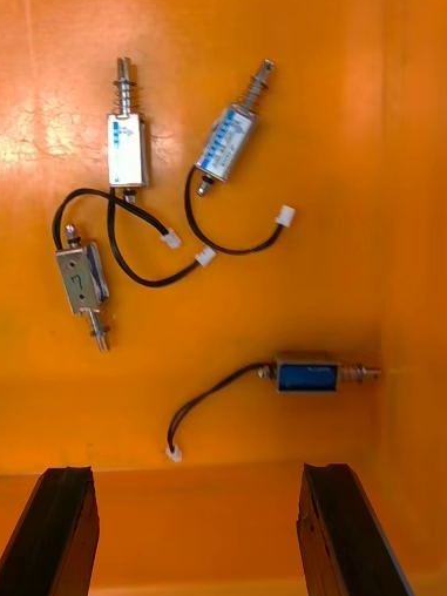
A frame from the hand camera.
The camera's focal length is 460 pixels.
estimated 3D distance, point (48,407) to the blue labels at (225,141): 15.6 cm.
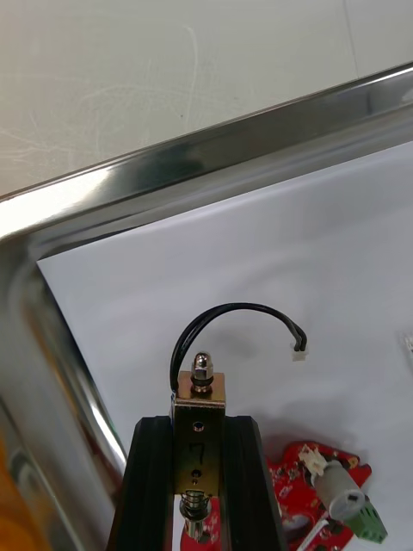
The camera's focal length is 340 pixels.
estimated 3D distance, point (397,338) to the metal tray at (216,163): 11.3 cm.
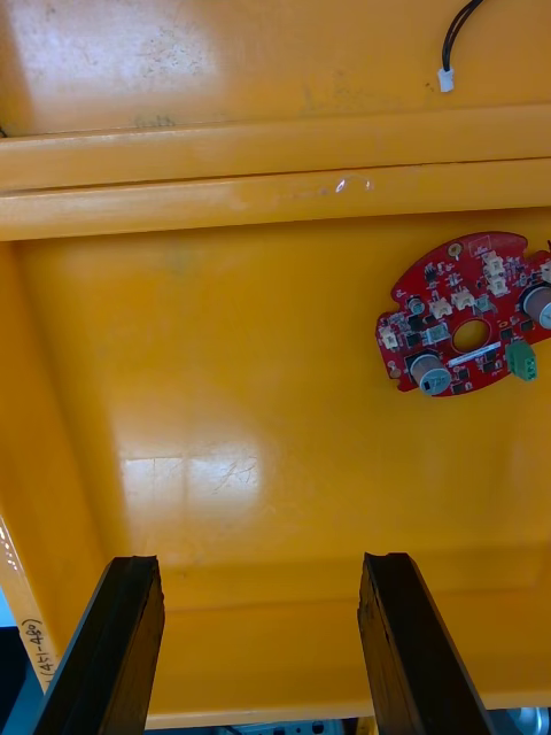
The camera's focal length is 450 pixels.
estimated 3D distance, point (331,334) to point (29,645): 23.0 cm.
